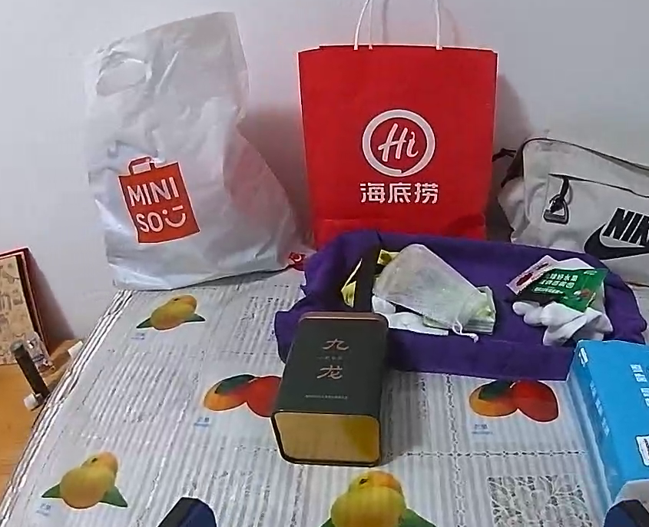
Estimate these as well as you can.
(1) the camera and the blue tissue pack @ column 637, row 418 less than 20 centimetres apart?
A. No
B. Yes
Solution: A.
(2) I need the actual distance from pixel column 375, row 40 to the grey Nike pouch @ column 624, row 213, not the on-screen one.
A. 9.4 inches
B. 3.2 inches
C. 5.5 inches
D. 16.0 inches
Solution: D.
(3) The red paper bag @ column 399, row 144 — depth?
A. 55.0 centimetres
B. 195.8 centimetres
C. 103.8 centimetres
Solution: A.
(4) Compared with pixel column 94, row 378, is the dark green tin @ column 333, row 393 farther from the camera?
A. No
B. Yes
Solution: A.
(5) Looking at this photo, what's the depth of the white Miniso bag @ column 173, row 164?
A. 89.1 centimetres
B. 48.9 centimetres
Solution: B.
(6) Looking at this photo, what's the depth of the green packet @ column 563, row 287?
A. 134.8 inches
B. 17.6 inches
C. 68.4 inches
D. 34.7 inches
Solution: B.
